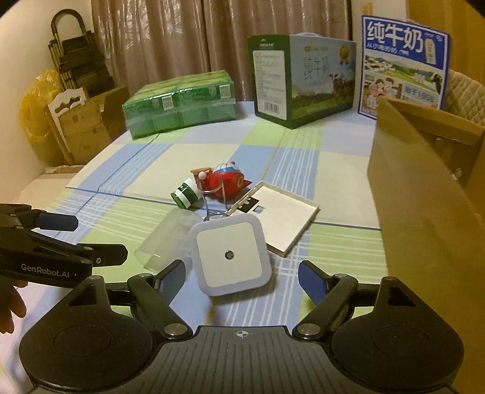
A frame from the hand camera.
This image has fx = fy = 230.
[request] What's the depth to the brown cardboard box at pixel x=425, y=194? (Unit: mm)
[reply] 127 millimeters
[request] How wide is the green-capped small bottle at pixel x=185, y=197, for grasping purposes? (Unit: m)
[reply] 0.035 meters
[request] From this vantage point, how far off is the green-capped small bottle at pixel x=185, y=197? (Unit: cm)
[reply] 27.9 centimeters
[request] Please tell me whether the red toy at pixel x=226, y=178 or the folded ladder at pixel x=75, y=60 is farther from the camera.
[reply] the folded ladder
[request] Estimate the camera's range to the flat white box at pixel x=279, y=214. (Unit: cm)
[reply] 26.9 centimeters
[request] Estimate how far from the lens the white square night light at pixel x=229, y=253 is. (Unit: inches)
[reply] 7.4 inches
